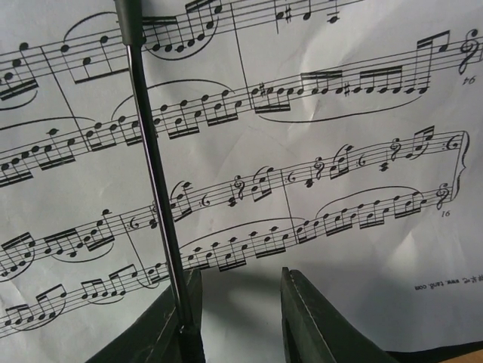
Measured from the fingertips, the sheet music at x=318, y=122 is 5.5 centimetres away.
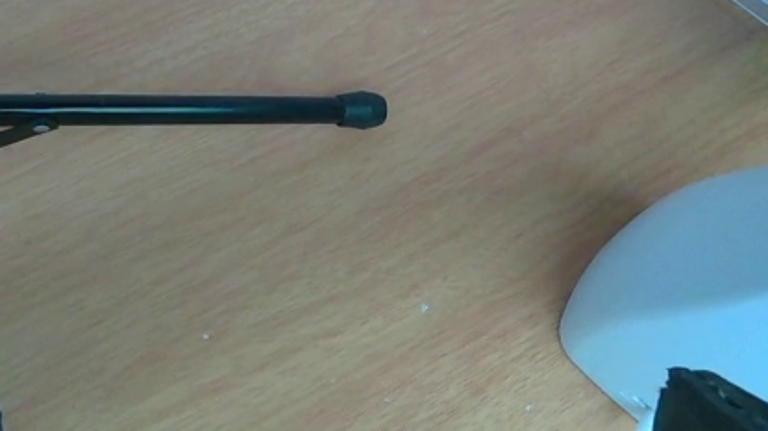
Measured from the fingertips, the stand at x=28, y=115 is 22.8 centimetres away.
